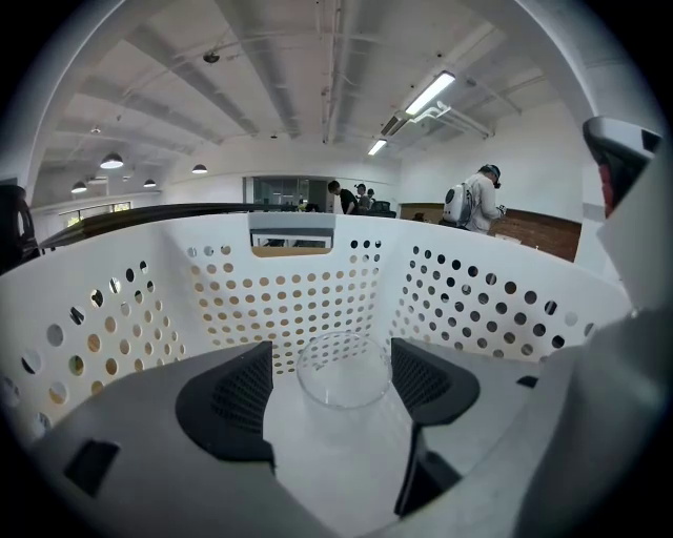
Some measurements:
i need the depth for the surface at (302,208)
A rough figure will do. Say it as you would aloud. three hundred fifty-three centimetres
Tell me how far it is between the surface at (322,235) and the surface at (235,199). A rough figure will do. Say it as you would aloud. five hundred ninety-eight centimetres
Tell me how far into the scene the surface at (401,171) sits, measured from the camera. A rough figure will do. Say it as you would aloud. five hundred thirty-four centimetres
